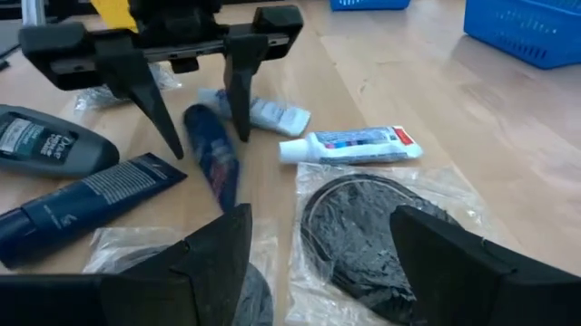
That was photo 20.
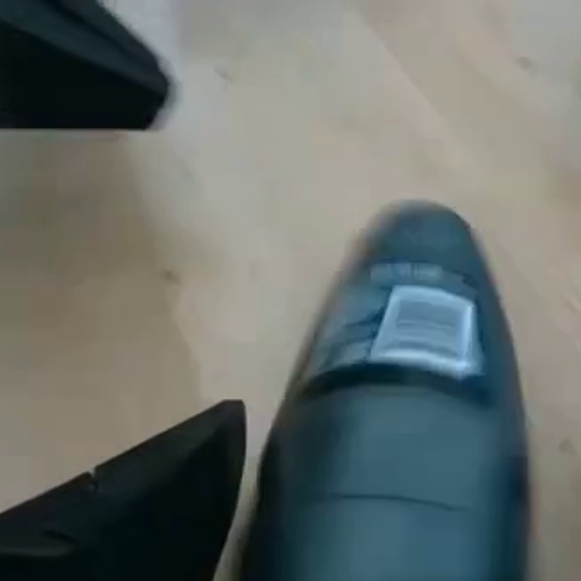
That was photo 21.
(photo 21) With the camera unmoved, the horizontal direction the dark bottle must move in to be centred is left.
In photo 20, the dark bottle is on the left.
